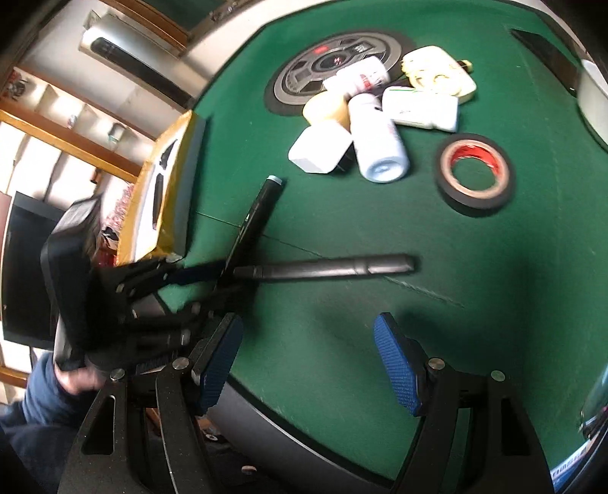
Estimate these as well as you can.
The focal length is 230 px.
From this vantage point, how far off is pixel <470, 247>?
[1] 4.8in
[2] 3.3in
[1] 4.8in
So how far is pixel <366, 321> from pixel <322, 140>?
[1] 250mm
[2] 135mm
[2] 135mm
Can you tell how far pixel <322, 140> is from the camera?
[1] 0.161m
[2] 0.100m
[1] 0.161m
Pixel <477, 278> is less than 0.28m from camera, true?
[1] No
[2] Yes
[2] Yes
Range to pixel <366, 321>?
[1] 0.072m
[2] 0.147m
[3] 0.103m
[2] 0.147m
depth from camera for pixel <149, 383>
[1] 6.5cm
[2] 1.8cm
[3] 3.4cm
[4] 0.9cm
[1] 6.5cm
